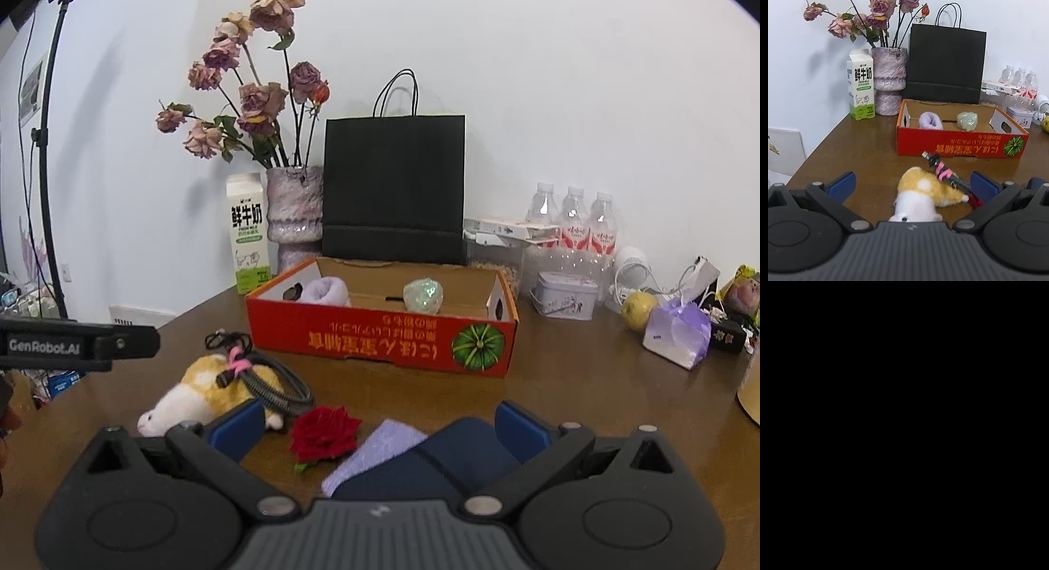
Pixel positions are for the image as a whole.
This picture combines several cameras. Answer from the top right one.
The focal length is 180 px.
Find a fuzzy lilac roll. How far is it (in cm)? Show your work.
Location: (931, 120)
Opposite edges: (918, 120), (941, 120)
Size in the image = 941 - 918 = 23 px
Real size ≈ 5.7 cm
Depth = focal length × real size / size in the image = 180 × 5.7 / 23 = 44.6 cm
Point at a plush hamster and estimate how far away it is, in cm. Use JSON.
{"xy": [926, 191], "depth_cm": 23.8}
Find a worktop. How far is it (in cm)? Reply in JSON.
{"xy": [866, 141], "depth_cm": 45.7}
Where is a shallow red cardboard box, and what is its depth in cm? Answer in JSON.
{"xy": [960, 145], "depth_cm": 39.0}
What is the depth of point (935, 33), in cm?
52.2
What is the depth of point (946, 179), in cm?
24.9
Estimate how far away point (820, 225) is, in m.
0.054
